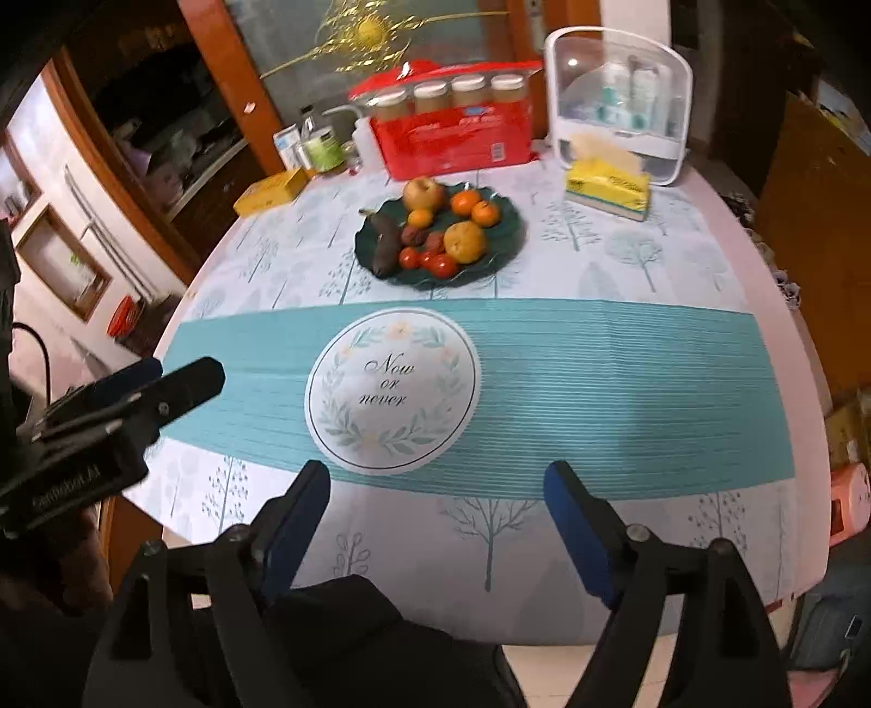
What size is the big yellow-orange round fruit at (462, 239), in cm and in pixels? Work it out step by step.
True span ~ 5.4 cm
Opposite edges: (449, 226), (480, 257)
Span in pixels = sqrt((480 - 449)**2 + (257 - 226)**2) = 44 px
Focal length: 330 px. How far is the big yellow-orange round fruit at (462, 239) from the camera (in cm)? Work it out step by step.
Distance = focal length * true span / span in pixels = 330 * 5.4 / 44 = 40.5 cm
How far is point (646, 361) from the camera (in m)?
0.311
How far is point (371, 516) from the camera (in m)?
0.293
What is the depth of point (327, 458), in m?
0.331
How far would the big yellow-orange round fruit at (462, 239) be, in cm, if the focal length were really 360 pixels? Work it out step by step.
Distance = focal length * true span / span in pixels = 360 * 5.4 / 44 = 44.2 cm
